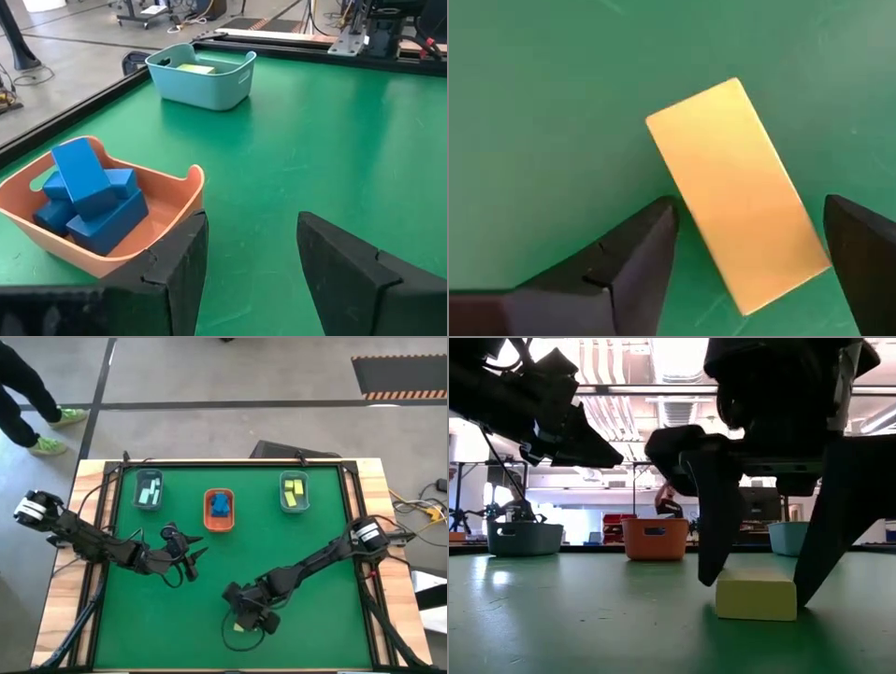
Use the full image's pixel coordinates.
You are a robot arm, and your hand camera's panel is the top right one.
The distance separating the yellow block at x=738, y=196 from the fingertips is 0.020 m.
